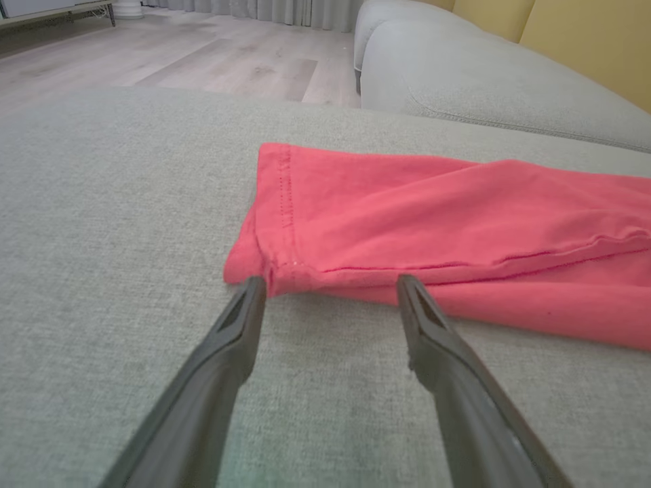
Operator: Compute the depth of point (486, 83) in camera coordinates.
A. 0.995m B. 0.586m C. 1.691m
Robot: B
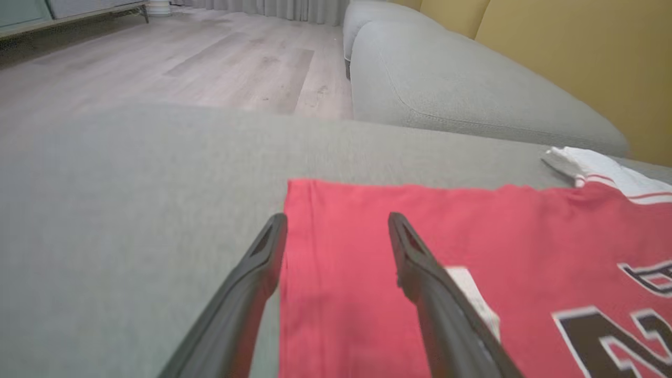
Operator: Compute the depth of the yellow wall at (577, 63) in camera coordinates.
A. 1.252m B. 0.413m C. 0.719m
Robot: C
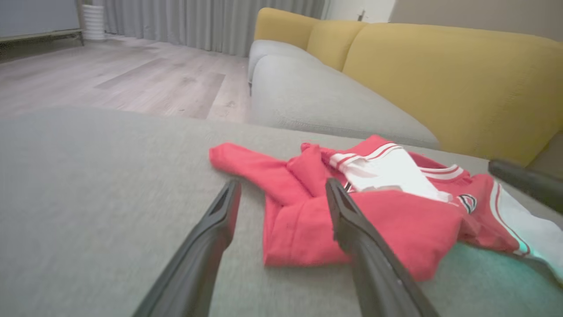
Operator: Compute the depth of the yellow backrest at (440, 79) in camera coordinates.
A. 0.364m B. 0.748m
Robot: B
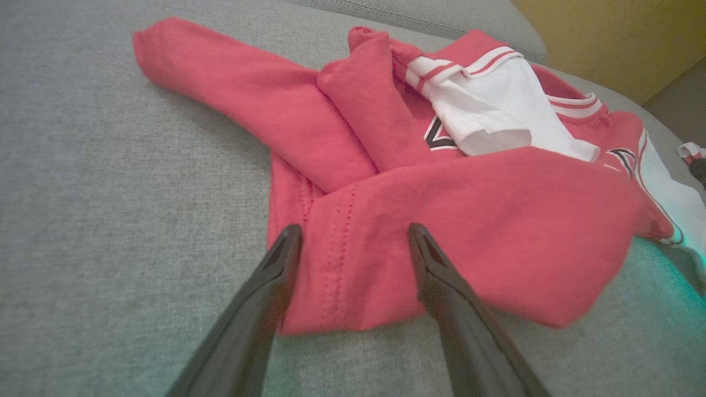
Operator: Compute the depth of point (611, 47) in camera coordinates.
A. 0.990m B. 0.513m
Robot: B
